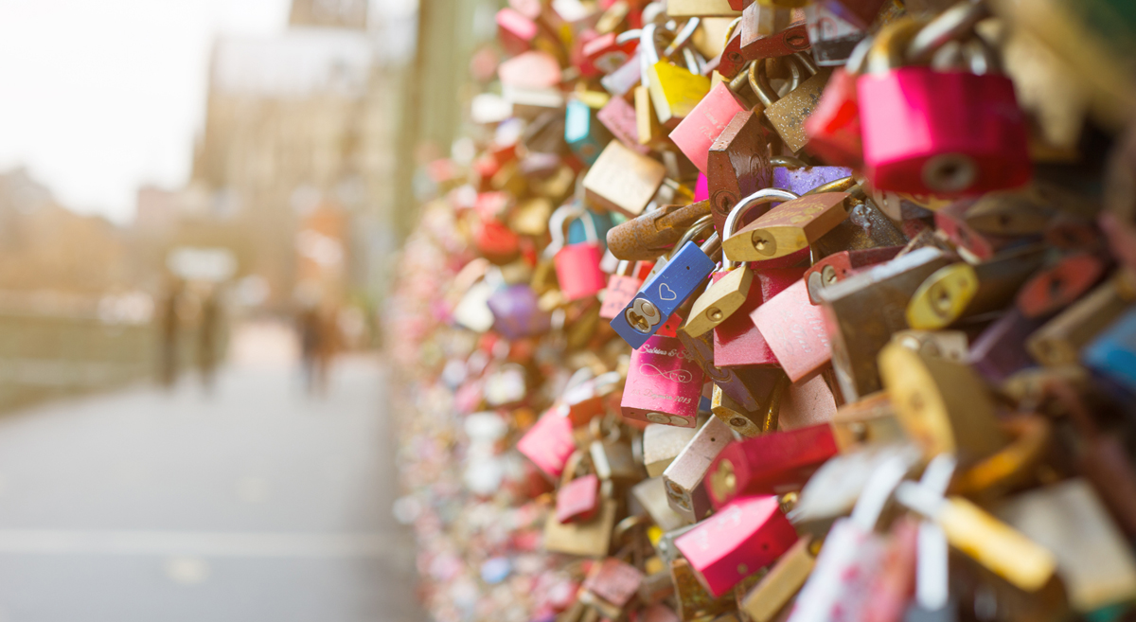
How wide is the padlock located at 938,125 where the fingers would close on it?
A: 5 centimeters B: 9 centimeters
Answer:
A
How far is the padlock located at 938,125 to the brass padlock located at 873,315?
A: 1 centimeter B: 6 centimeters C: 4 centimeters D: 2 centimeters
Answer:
B
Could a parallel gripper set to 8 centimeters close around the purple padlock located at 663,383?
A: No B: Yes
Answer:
B
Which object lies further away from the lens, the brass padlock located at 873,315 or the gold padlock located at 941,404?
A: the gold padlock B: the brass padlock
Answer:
B
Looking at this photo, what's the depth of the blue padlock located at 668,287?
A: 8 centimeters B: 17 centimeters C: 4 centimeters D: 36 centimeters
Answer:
D
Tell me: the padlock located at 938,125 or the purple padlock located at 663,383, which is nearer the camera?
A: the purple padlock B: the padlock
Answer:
B
